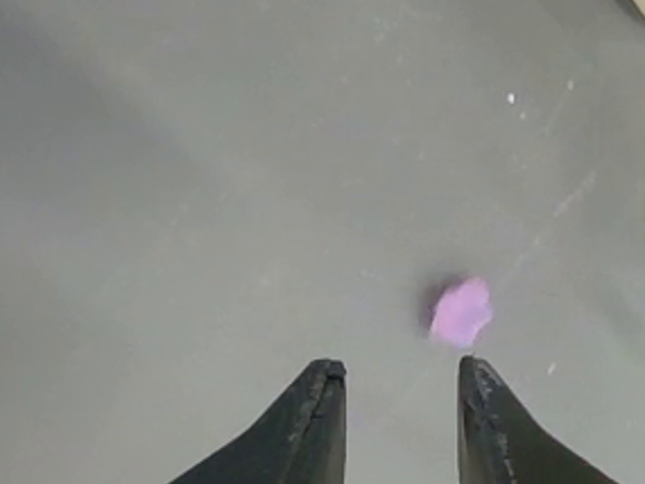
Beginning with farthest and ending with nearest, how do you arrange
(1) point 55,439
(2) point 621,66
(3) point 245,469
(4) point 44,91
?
(2) point 621,66
(1) point 55,439
(4) point 44,91
(3) point 245,469

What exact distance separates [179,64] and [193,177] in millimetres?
26

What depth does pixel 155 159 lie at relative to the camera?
203mm

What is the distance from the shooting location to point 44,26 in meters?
0.185

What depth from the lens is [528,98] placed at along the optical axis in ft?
0.807

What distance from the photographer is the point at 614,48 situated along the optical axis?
0.255 meters

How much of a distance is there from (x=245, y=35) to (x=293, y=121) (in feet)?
0.078

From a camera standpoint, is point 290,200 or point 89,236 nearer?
point 89,236

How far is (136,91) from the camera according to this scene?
0.197m

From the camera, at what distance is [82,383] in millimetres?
212

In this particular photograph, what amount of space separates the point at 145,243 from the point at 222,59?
4.6 centimetres

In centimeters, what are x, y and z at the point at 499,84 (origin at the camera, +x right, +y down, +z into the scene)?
(4.8, -4.3, 24.0)

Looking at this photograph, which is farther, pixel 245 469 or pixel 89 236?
pixel 89 236

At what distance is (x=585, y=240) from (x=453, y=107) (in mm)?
70

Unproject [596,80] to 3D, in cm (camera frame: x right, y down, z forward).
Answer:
(8.1, -4.8, 25.6)

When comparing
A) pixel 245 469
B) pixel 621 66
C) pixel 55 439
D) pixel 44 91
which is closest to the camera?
pixel 245 469

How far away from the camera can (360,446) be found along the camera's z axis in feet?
0.844

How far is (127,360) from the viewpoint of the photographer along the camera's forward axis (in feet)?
0.706

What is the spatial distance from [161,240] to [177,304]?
0.017 metres

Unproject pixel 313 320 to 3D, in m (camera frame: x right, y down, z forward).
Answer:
(-0.002, 0.021, 0.236)

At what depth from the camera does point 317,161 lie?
22.2cm

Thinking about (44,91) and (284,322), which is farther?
(284,322)

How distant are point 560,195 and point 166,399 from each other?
12.9 cm
